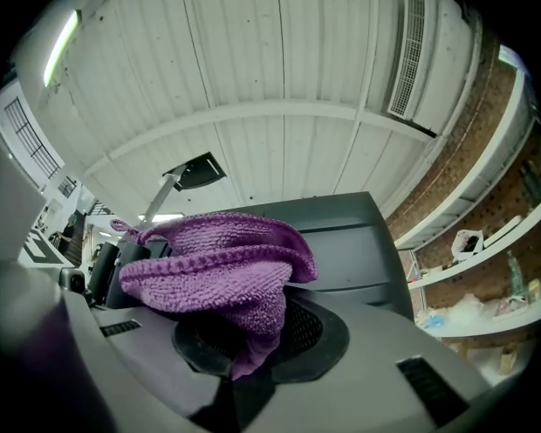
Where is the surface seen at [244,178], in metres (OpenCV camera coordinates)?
(-0.355, -0.527, 1.759)

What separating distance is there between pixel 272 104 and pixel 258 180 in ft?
3.270

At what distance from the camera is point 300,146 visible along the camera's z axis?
1355mm

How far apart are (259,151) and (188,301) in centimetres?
159.7

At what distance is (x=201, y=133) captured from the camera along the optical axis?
120.7 centimetres

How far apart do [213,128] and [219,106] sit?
0.833 ft

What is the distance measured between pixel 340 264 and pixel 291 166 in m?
1.562

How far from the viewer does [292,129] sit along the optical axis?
120.9 cm

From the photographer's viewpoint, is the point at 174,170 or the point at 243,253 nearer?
the point at 243,253

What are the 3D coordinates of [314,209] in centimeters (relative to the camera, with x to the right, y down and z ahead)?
(10.5, -1.8, 30.4)

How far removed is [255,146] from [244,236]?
1.547 meters

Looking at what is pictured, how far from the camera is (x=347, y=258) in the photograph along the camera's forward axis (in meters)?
0.201

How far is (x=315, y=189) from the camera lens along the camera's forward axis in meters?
1.881

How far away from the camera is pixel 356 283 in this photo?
0.563ft

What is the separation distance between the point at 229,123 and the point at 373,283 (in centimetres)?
156.9

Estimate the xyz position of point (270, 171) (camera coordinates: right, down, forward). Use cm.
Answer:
(0.7, -58.6, 165.9)

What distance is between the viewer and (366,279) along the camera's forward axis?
16.9 centimetres

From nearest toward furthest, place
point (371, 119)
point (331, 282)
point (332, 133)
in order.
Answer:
point (331, 282) < point (371, 119) < point (332, 133)

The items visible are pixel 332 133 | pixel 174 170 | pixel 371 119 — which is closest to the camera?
pixel 174 170

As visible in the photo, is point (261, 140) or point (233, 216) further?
point (261, 140)

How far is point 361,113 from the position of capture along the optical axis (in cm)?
83.0

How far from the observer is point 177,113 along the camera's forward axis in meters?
0.996

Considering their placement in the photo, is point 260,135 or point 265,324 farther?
point 260,135
